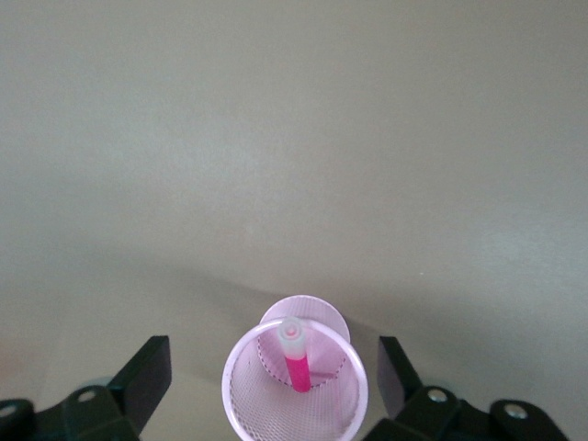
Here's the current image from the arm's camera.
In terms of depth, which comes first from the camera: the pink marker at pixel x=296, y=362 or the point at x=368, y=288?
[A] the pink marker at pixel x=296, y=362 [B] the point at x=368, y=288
A
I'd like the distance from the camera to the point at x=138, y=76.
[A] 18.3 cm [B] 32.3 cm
B
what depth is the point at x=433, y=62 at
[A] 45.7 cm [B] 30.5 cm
B
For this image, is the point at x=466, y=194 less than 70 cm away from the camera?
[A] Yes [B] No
A
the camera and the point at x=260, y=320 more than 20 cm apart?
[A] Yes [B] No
A
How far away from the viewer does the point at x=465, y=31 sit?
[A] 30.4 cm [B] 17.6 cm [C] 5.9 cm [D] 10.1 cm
A
